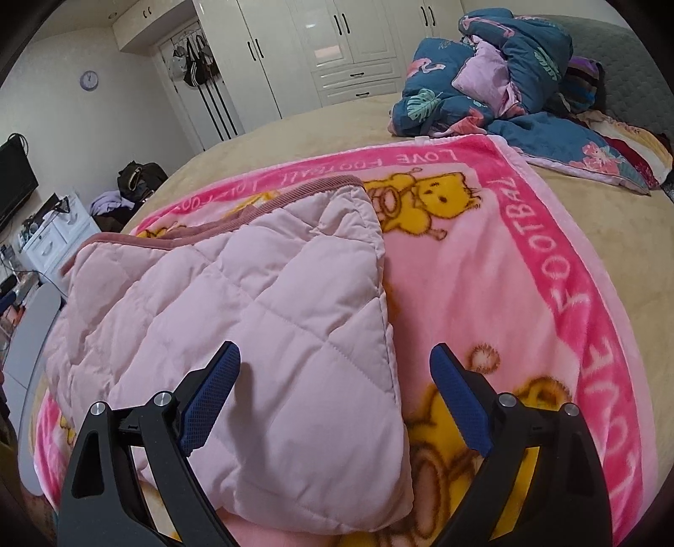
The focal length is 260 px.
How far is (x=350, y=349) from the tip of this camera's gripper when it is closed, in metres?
0.007

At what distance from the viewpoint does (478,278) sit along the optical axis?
0.242m

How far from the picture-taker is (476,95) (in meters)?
0.497

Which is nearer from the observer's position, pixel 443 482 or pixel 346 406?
pixel 346 406

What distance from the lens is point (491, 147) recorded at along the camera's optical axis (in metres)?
0.432

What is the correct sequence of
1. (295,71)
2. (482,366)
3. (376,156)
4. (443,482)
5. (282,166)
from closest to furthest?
1. (443,482)
2. (482,366)
3. (376,156)
4. (282,166)
5. (295,71)

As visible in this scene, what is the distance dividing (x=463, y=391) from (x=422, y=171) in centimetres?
43.6

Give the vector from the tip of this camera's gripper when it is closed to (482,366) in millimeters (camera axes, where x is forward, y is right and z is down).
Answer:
(49, 121, 38)

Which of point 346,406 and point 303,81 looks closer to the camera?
point 346,406

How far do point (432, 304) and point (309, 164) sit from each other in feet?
1.550

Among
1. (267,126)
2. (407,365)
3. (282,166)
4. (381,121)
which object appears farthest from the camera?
(267,126)

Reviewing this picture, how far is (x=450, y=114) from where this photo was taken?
0.518 m

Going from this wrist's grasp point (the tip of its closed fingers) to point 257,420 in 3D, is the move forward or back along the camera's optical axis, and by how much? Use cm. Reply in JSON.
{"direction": "back", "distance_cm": 2.1}

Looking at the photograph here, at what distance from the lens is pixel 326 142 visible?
2.439ft

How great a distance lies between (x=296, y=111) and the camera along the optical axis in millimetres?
2117

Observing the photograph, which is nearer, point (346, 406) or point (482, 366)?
point (346, 406)

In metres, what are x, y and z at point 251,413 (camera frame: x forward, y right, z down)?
(0.111, -0.041, 0.068)

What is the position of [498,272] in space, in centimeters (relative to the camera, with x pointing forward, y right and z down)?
(24.0, 17.6, -0.3)

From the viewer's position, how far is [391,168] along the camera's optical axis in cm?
46.1

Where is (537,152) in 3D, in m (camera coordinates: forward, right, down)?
(0.391, 0.450, -0.274)

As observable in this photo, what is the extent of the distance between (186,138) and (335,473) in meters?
3.798

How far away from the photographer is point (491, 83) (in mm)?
474

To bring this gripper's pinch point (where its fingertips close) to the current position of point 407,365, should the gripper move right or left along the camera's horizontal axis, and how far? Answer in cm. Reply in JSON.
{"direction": "right", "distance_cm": 6.1}

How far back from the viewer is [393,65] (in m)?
1.758

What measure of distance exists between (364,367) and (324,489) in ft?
0.214

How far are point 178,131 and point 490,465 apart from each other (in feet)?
12.317

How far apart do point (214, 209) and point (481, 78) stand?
0.806m
